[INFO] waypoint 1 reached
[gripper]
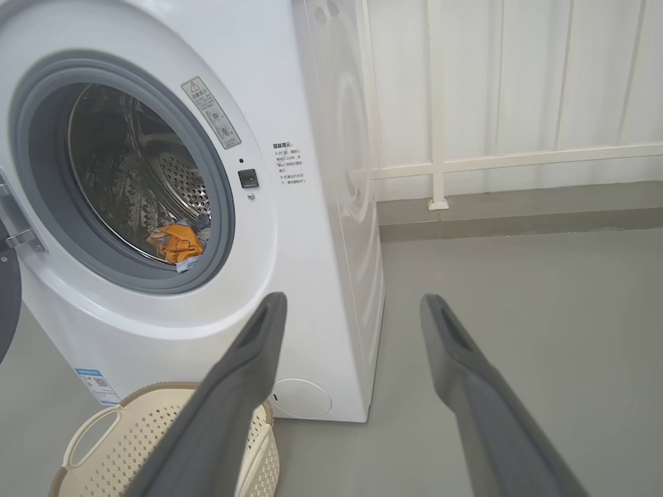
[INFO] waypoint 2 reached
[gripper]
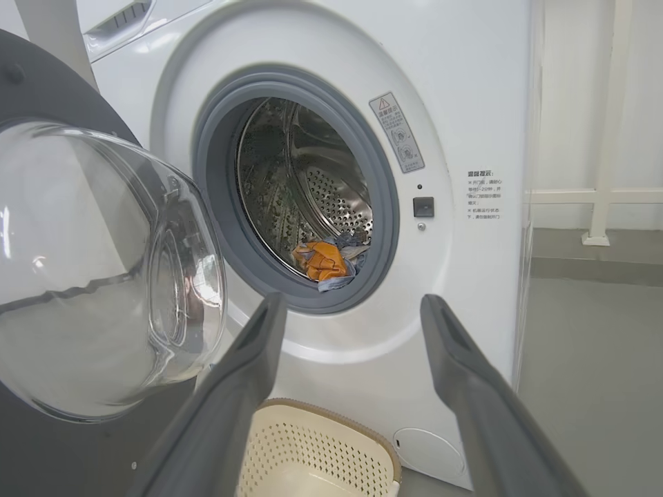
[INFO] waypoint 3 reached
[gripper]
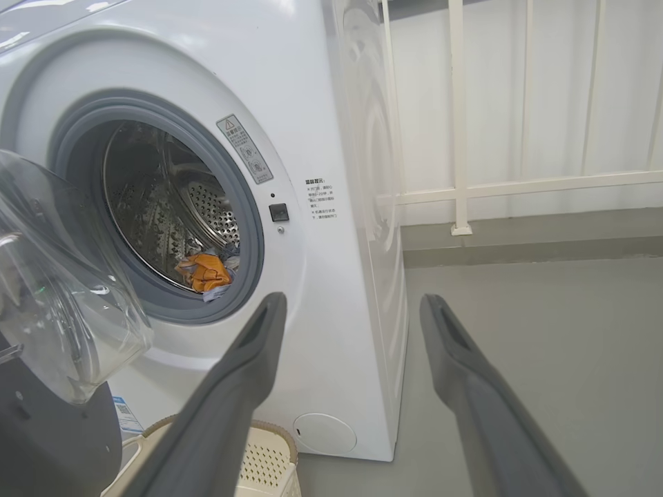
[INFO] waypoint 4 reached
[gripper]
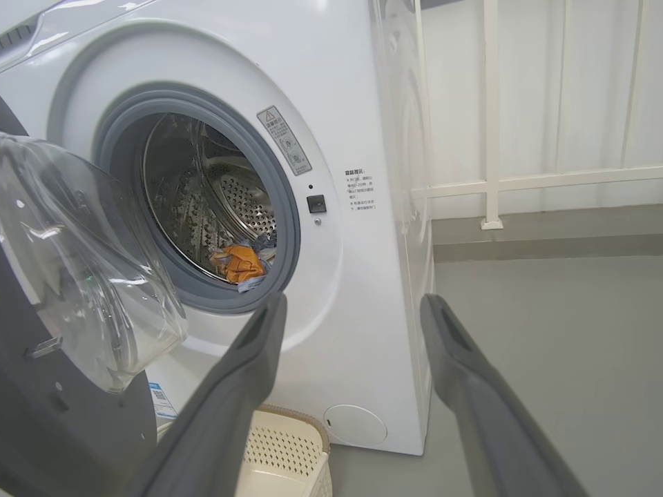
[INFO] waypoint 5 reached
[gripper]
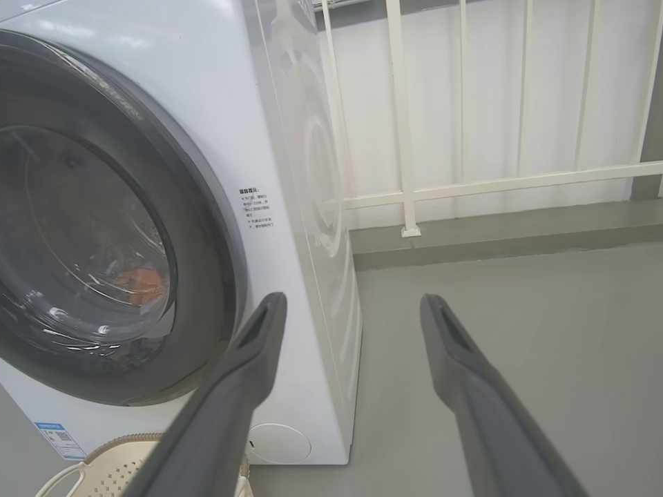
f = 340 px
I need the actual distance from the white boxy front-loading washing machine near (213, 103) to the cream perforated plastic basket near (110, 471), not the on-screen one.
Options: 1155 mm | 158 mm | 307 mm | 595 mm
595 mm
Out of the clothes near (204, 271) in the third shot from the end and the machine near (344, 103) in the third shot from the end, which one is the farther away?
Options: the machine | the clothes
the clothes
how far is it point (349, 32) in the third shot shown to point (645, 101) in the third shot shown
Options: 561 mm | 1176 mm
1176 mm
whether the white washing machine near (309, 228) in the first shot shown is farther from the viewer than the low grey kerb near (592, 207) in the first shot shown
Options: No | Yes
No
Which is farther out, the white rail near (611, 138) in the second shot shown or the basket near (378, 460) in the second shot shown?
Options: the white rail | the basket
the white rail
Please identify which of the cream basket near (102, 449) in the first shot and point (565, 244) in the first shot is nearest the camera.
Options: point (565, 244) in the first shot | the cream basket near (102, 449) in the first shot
the cream basket near (102, 449) in the first shot
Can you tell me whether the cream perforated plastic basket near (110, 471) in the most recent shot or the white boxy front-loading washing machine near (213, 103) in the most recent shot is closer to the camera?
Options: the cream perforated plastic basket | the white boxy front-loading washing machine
the white boxy front-loading washing machine
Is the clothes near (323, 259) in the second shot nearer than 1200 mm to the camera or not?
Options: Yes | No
Yes
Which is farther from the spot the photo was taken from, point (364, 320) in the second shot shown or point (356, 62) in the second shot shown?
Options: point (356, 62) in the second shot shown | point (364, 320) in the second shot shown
point (364, 320) in the second shot shown
